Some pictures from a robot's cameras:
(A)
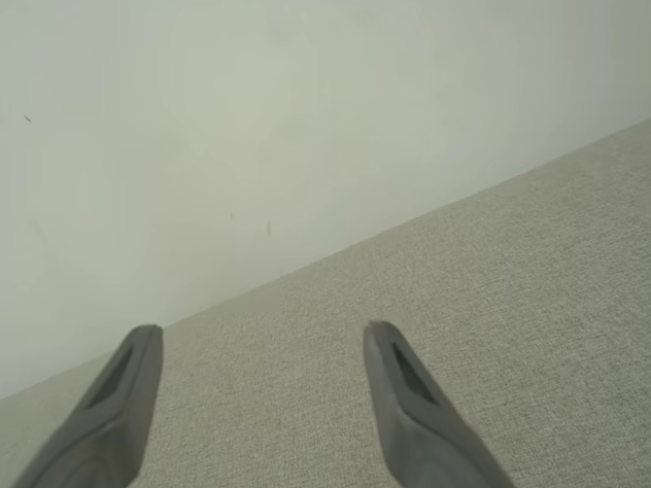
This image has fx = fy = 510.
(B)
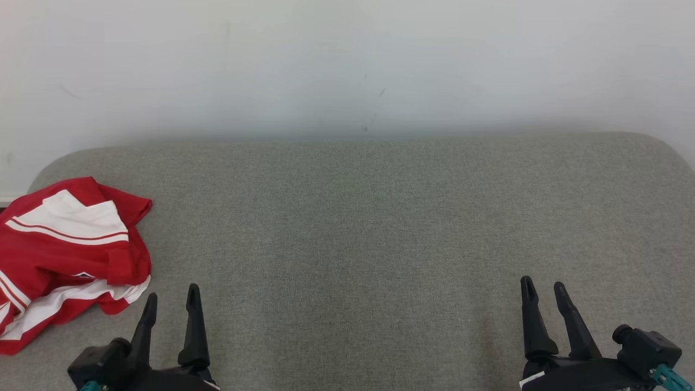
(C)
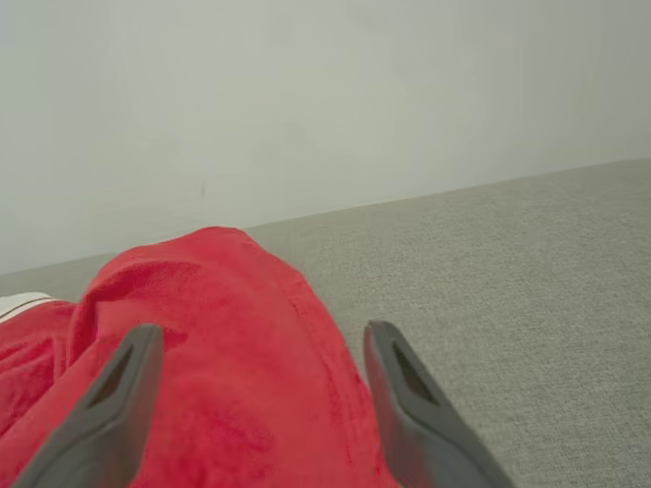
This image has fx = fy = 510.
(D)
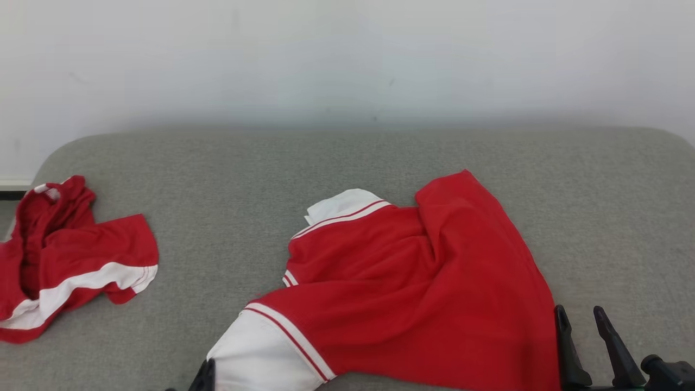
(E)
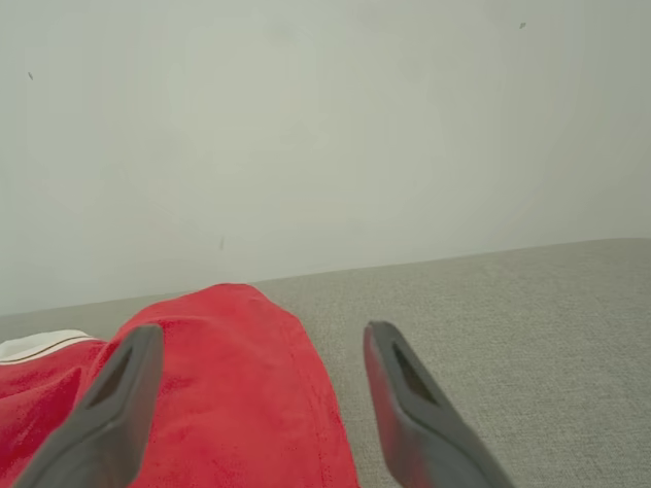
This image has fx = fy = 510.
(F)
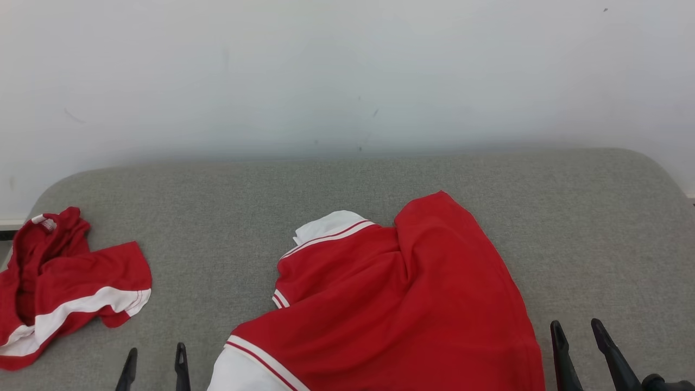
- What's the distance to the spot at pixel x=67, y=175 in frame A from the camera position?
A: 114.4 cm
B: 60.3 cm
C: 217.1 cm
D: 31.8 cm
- B
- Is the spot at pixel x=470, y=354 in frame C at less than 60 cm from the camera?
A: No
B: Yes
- B
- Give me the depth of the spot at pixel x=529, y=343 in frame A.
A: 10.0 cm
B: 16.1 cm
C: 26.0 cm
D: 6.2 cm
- C
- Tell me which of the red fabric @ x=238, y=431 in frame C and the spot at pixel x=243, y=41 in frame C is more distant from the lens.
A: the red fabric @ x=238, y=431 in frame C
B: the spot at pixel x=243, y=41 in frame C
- B
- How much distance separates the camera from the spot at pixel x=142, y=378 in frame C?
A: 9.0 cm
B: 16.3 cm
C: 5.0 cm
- A
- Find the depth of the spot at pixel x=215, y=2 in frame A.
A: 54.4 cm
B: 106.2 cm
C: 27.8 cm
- A
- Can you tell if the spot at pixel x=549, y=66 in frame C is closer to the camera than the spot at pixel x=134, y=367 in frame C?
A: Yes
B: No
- B
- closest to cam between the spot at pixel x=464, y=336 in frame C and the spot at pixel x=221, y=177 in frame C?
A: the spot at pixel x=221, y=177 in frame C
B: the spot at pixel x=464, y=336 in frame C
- B
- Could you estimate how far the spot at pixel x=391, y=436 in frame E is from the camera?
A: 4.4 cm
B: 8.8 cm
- B
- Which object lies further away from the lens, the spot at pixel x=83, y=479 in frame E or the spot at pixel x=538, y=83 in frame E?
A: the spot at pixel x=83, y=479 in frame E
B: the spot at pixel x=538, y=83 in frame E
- B
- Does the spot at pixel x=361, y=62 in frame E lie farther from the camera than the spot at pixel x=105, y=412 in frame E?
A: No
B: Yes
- B
